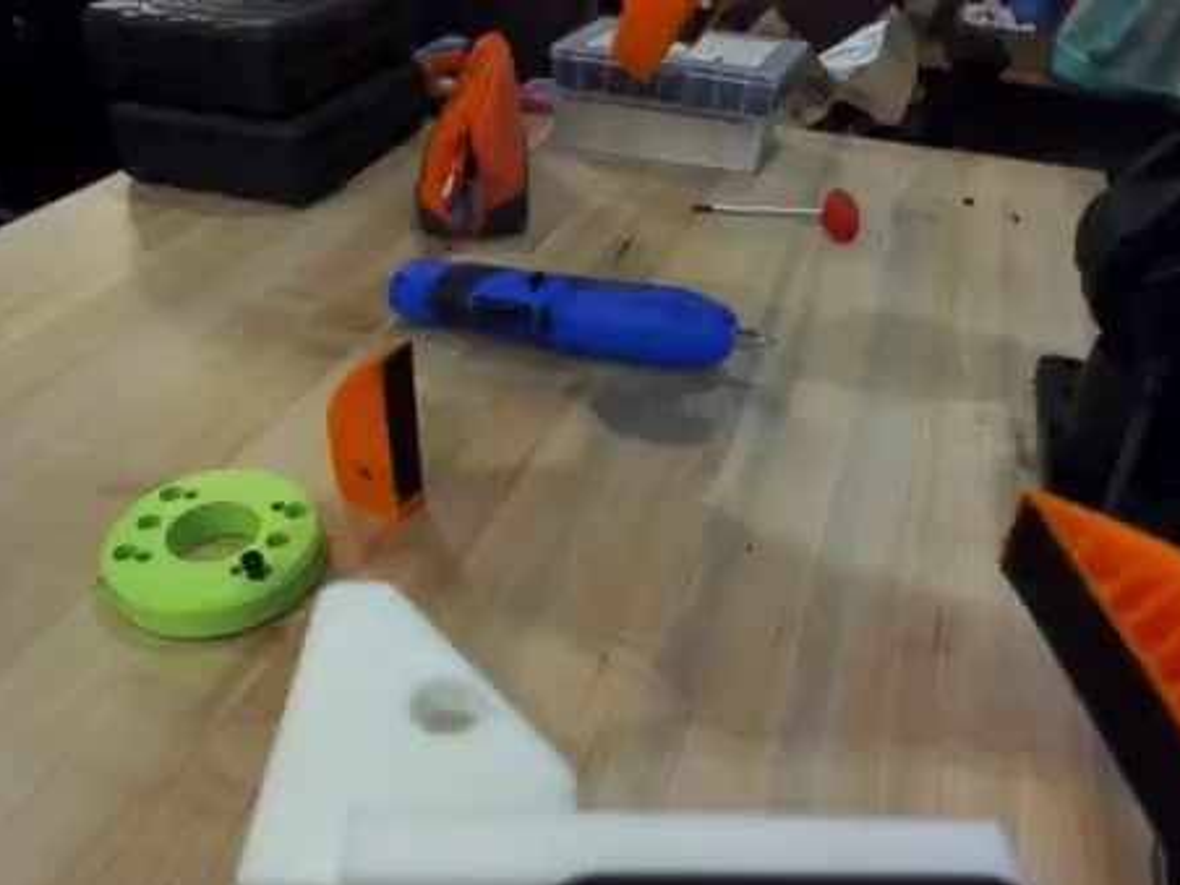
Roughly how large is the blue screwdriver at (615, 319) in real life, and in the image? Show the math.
Actual size: about 23.1 cm
Edges: (390, 287), (767, 341)
Size in the image = sqrt((767 - 390)^2 + (341 - 287)^2) = 381 px
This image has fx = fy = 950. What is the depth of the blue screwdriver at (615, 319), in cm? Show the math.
Depth = focal length * actual size / size in the image = 950 * 23.1 / 381 = 57.6 cm
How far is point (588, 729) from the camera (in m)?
0.348
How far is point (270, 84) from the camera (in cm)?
66.9
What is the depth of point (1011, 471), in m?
0.486
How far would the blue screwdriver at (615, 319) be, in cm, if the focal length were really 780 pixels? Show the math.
Depth = focal length * actual size / size in the image = 780 * 23.1 / 381 = 47.3 cm
